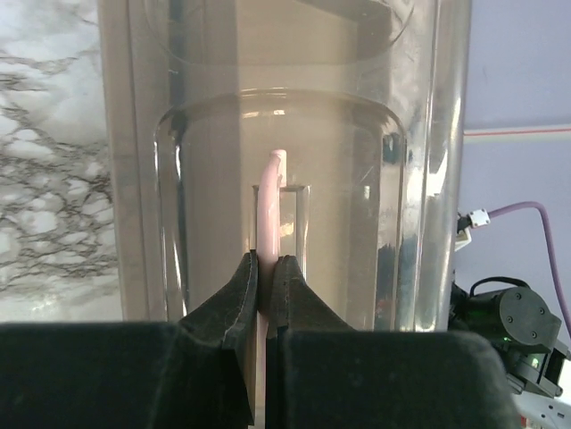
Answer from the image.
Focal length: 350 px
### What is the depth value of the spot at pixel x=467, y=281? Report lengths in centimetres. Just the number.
91.7

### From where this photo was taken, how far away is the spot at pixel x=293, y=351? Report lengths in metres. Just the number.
0.033

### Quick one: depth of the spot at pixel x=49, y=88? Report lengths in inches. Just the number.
12.7

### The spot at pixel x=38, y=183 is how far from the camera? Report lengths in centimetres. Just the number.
32.9

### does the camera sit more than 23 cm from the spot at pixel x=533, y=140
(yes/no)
Yes

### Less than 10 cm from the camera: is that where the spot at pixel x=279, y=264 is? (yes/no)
No

